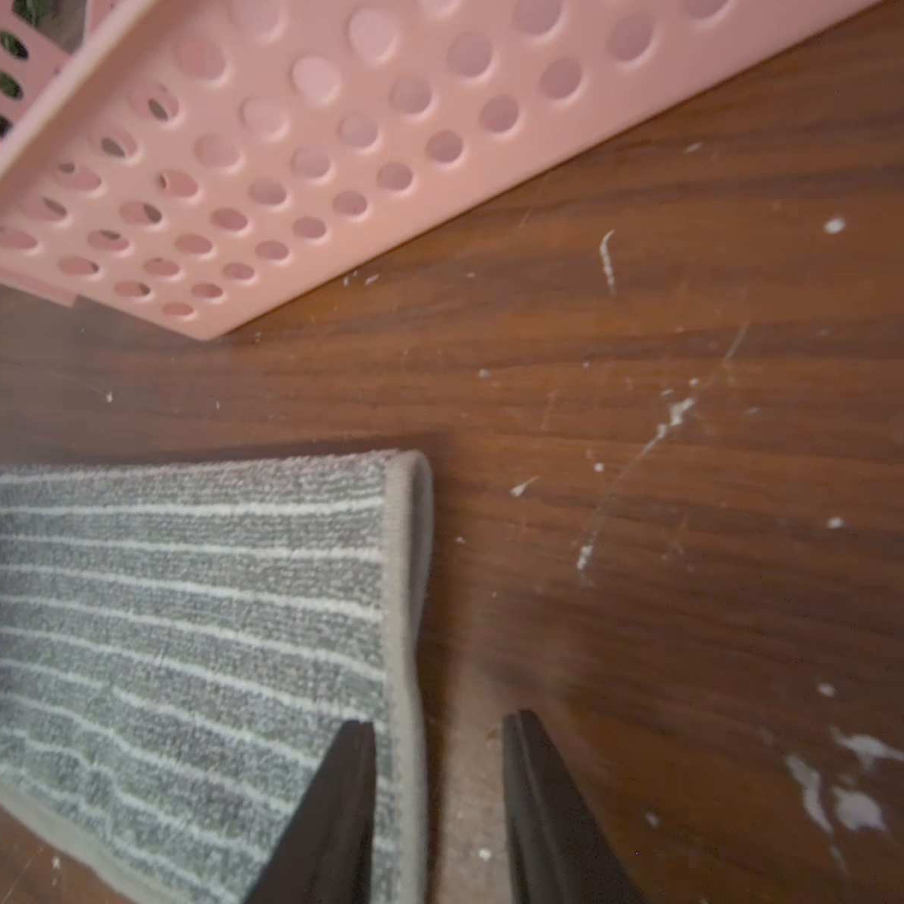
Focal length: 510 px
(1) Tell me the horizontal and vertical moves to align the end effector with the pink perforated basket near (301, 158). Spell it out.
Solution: left three centimetres, up nine centimetres
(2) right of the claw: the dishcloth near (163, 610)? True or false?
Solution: false
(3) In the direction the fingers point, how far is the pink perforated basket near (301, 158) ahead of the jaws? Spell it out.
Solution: eight centimetres
